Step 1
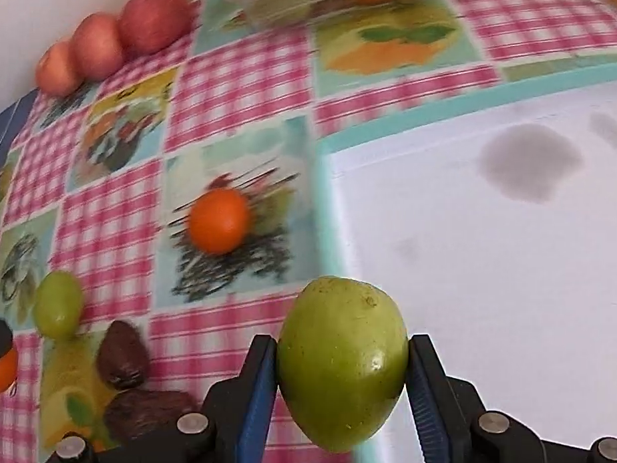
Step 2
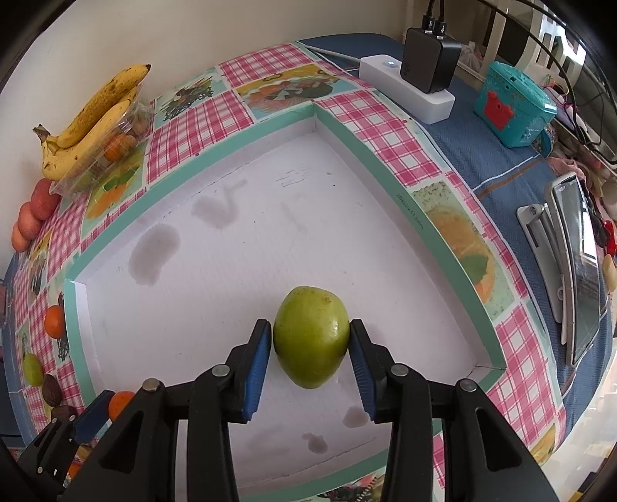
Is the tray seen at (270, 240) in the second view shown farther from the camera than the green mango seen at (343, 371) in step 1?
Yes
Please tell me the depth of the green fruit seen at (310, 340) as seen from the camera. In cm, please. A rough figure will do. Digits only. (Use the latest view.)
10
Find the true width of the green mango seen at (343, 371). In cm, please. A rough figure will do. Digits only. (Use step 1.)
3
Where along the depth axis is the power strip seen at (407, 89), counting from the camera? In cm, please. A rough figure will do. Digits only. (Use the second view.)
18
